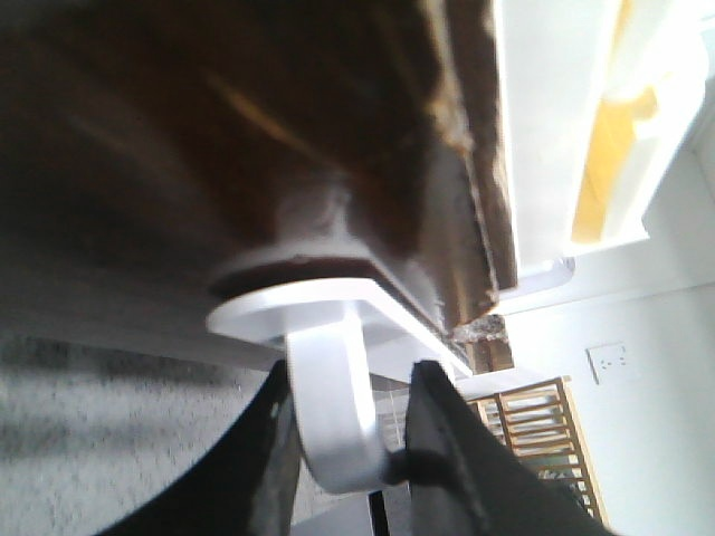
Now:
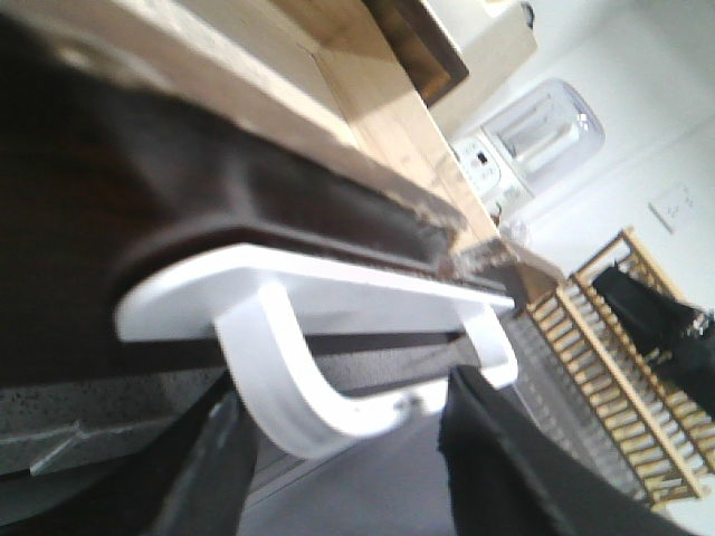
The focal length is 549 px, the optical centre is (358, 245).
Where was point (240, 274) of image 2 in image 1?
moved
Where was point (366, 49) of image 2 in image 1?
hidden
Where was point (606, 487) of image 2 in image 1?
on the gripper
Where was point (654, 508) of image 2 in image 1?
on the gripper
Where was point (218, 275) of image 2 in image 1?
moved
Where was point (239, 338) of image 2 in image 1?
moved
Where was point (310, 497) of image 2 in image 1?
out of view
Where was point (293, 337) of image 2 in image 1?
moved
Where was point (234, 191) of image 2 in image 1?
moved
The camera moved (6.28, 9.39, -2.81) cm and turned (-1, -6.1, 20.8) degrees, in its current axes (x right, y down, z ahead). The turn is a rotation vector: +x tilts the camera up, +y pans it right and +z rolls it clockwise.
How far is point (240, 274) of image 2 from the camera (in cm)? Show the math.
Match in image 1: it moved, so can't triangulate
Depth by eye ≈ 8.7 cm
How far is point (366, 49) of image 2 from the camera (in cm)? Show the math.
Match in image 1: hidden, so can't triangulate
Depth by eye ≈ 39.0 cm
